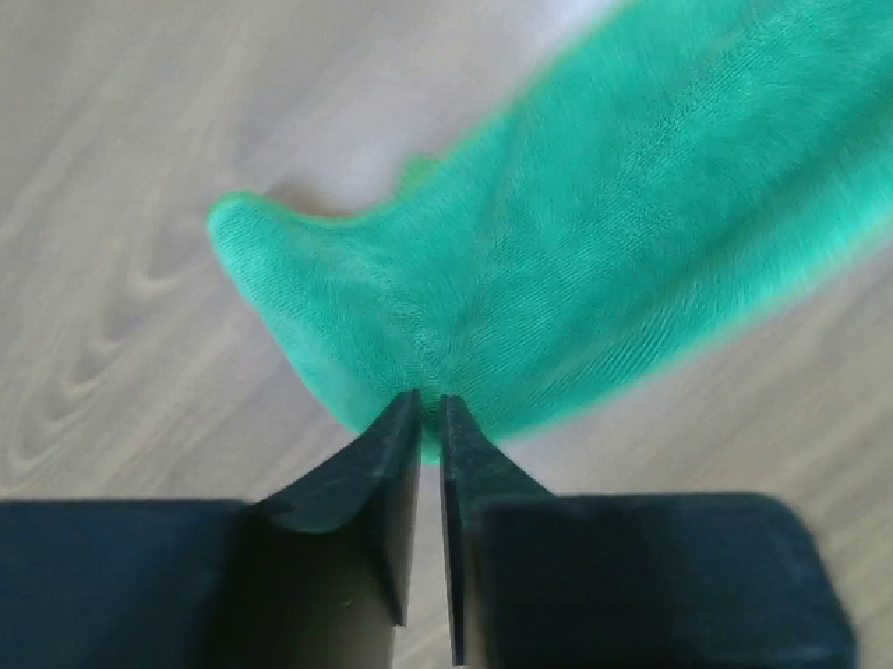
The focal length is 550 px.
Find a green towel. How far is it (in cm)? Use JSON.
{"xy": [695, 160], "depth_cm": 18.9}
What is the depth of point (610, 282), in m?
0.200
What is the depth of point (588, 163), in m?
0.192
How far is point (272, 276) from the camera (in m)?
0.205
